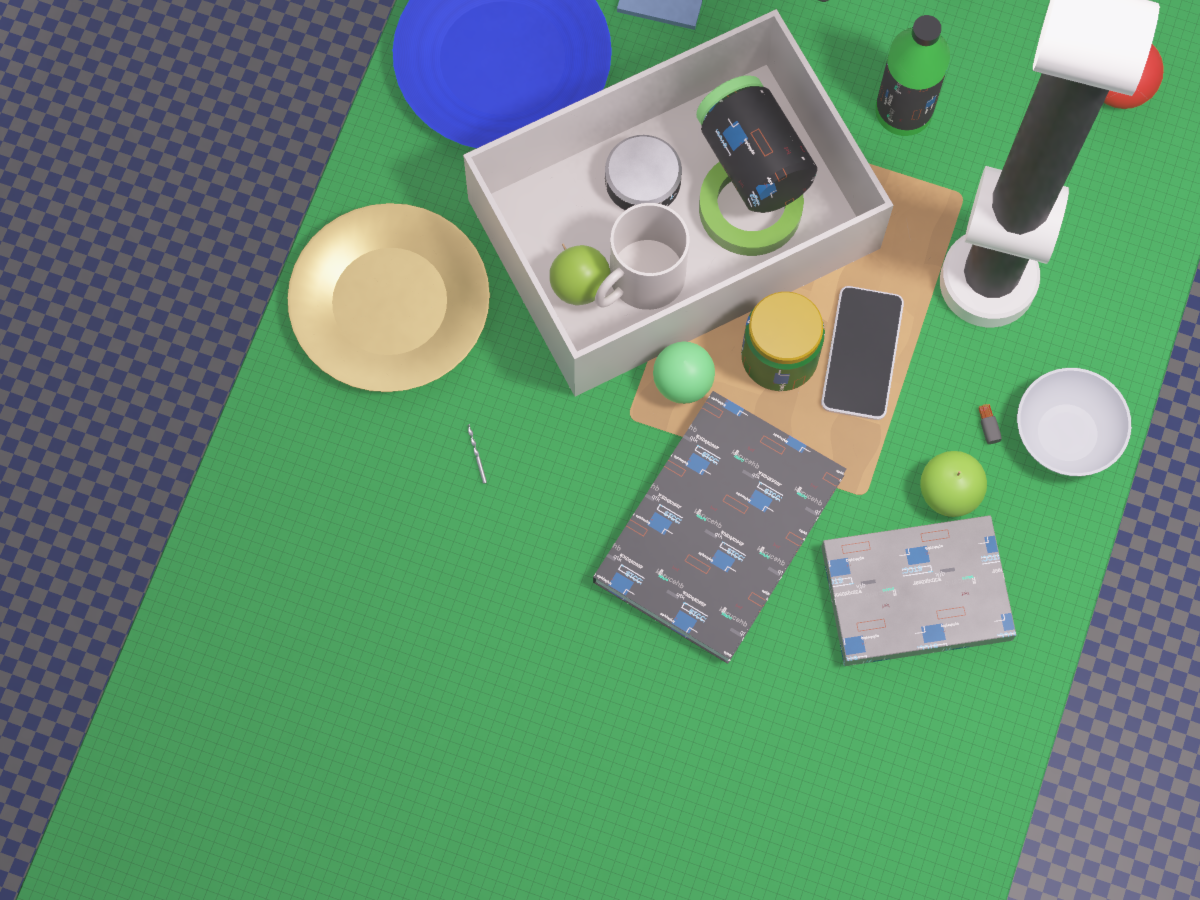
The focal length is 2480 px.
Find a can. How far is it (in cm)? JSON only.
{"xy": [643, 172], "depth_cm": 272.5}
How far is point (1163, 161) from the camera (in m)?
2.776
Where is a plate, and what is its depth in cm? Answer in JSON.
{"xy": [498, 62], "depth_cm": 280.3}
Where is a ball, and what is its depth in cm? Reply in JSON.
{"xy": [684, 372], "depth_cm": 262.6}
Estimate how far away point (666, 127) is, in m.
2.780
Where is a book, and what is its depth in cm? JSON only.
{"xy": [719, 526], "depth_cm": 261.7}
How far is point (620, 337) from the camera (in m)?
2.580
